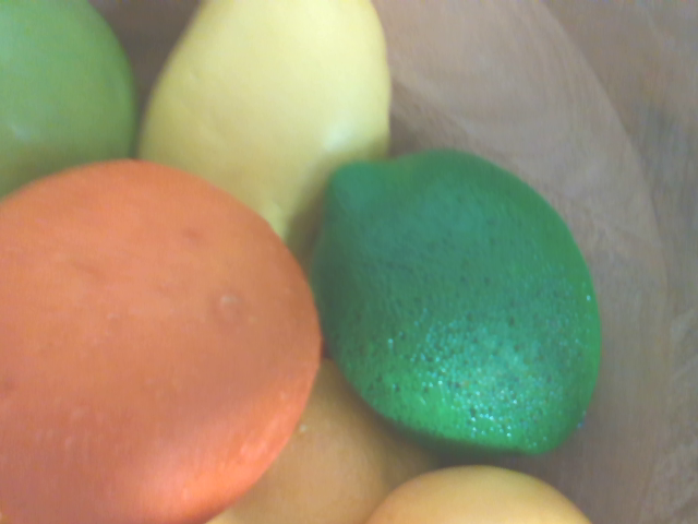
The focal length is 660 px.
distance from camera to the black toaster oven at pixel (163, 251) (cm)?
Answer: I can't spot any black toaster oven.
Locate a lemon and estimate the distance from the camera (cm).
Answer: (274, 109), 13.8 cm
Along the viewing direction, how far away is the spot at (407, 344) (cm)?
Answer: 13.1 cm or so.
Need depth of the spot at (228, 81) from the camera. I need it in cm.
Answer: Looks like 13.8 cm.
